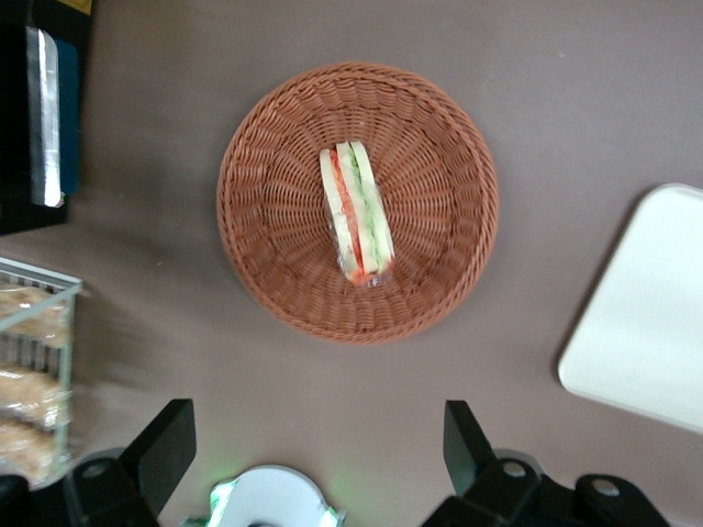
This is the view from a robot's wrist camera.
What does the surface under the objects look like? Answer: It is a plain, smooth, greyish-brown surface.
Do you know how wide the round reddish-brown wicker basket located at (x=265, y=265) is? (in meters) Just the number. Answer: 0.29
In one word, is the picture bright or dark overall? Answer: Bright
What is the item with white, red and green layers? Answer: It is a wrapped sandwich.
